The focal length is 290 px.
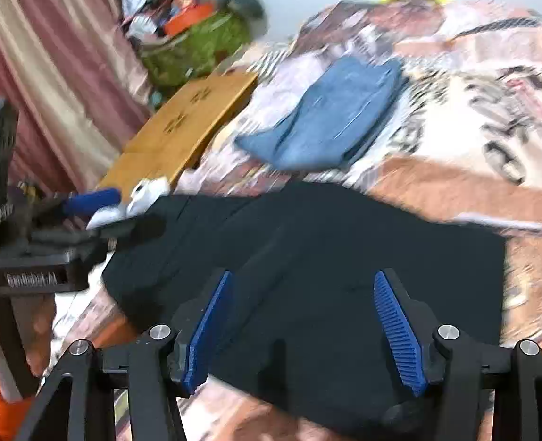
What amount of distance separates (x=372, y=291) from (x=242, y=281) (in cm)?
11.1

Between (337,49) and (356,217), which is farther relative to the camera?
(337,49)

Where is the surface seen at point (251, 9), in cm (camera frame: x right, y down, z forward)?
(-14.4, -120.1, 135.1)

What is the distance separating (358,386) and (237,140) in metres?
0.459

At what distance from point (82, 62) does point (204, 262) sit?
1.672 meters

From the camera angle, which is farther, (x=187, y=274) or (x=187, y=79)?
(x=187, y=79)

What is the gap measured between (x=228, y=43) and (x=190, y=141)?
109.9cm

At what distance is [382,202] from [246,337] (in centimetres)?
17.9

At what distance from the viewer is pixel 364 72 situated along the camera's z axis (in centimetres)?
49.8

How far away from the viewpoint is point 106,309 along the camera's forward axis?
1.154 ft

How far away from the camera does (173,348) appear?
7.6 cm

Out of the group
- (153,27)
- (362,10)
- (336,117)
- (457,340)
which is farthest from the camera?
(153,27)

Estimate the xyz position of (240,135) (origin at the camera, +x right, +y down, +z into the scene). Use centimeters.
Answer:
(-5.8, -15.6, 52.4)

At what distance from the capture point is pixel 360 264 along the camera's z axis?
228 mm

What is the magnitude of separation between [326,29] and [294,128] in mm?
353

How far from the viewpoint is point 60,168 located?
4.170 ft

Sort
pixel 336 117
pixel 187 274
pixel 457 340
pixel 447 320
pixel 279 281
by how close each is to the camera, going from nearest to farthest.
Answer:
pixel 457 340
pixel 447 320
pixel 279 281
pixel 187 274
pixel 336 117

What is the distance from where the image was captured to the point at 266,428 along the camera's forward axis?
0.494 feet

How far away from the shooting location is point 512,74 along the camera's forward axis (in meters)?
0.347

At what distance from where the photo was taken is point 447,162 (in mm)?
292

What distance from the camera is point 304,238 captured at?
0.267 meters

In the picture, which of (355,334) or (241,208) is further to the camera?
(241,208)

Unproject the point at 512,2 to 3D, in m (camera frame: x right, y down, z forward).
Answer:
(1.083, -1.000, 0.683)
